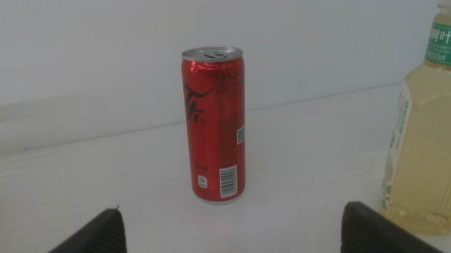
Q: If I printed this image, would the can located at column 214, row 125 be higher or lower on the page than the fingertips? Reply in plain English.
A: In the image, the can located at column 214, row 125 appears higher than the fingertips.
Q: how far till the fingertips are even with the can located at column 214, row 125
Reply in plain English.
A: In the pointing direction, the distance still to close between the jaws and the can located at column 214, row 125 is 0.191 meters.
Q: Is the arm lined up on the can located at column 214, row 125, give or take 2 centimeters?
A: No.
